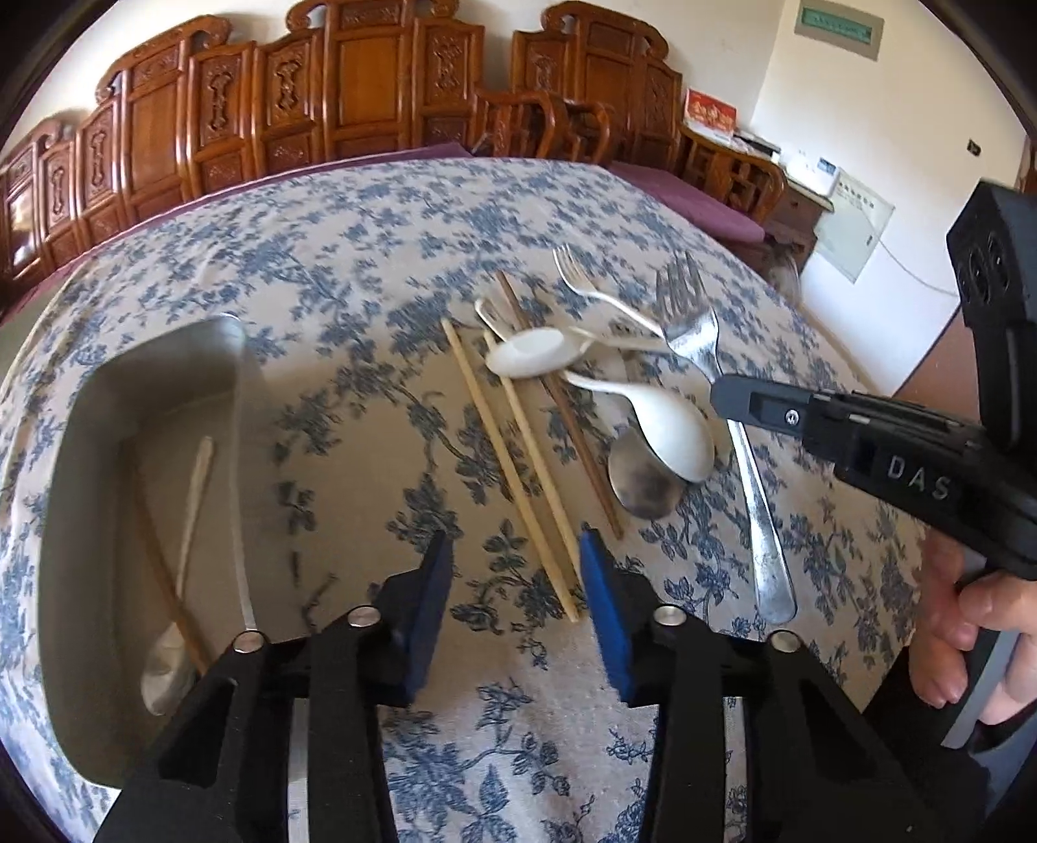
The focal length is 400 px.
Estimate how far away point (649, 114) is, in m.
1.069
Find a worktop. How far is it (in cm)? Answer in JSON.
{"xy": [363, 247], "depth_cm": 30.9}
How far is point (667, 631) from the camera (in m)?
0.071
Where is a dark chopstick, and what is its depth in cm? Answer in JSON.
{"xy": [571, 422], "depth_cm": 21.0}
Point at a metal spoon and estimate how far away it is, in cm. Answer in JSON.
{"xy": [642, 480], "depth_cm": 19.0}
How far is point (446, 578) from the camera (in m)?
0.106
